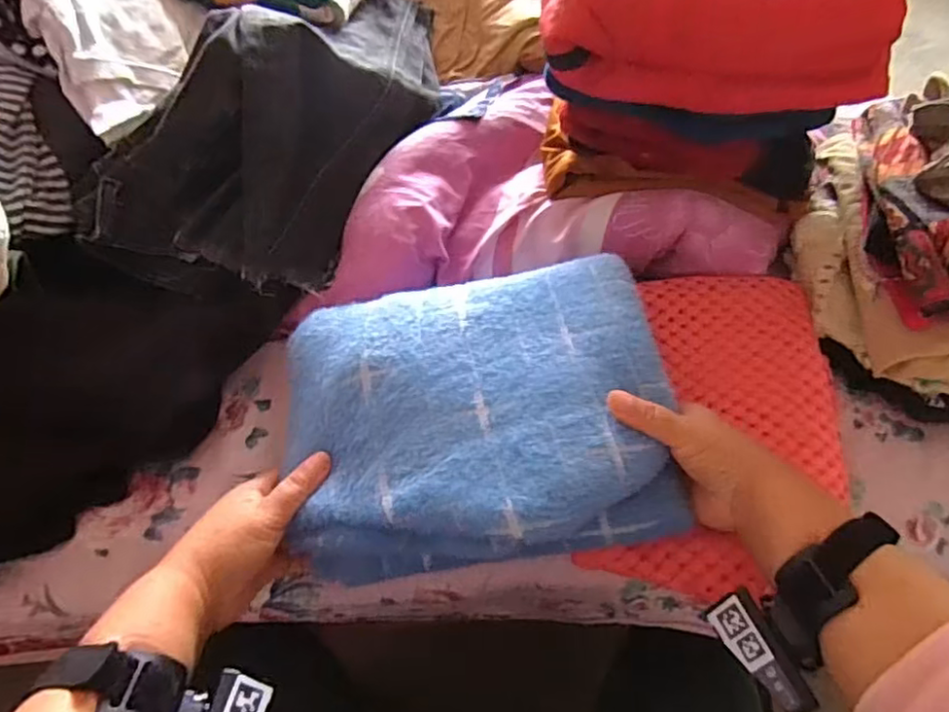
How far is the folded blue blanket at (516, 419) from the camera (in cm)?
44.0
